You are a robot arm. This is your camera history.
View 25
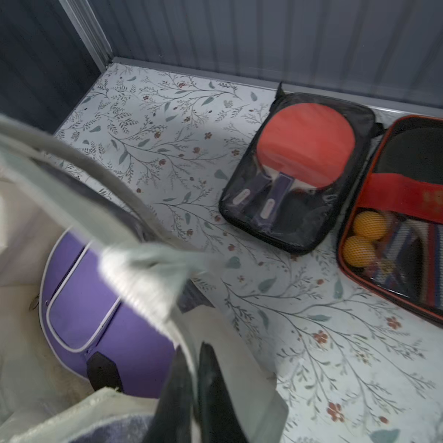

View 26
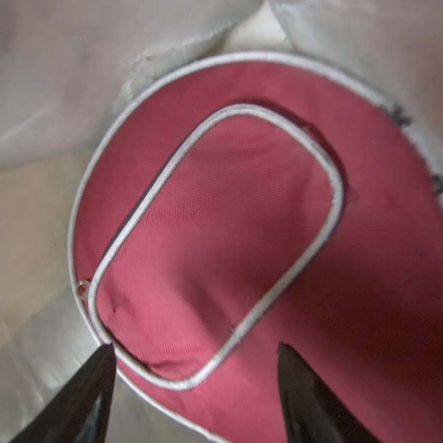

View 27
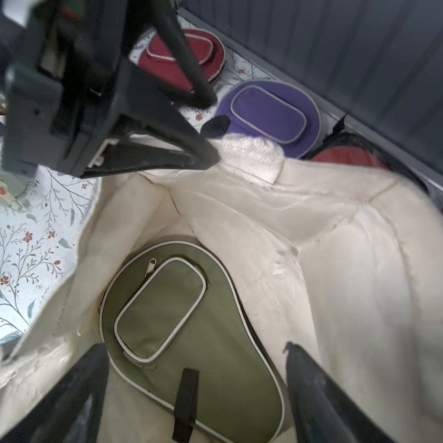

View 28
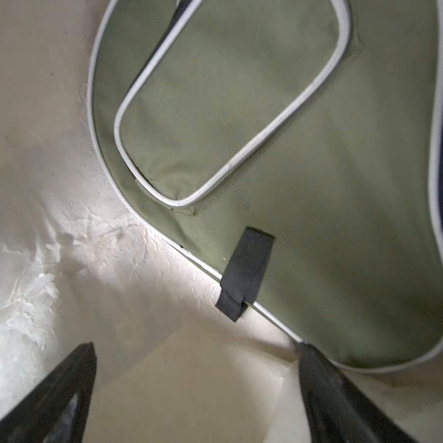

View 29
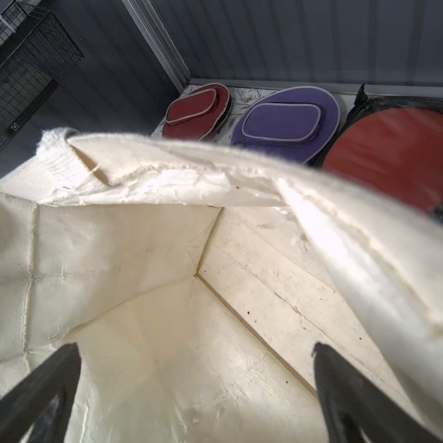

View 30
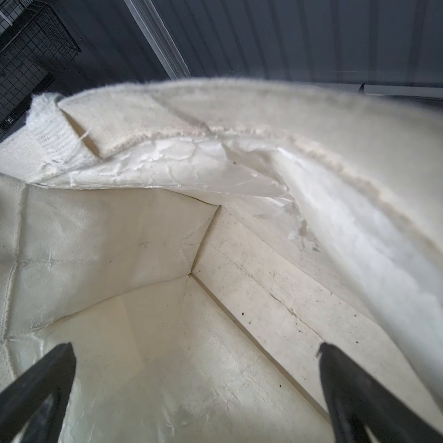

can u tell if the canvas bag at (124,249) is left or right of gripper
Confirmed: left.
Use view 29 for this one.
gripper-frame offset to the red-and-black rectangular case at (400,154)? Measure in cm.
Move 26.1 centimetres right, 1.2 centimetres up and 26.7 centimetres forward.
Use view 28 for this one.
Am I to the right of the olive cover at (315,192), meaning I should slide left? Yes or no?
No
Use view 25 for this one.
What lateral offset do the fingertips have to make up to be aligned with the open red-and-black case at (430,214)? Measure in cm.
Should be 29.8 centimetres right.
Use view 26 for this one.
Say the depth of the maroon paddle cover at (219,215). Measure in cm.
It's roughly 13.2 centimetres from the lens.
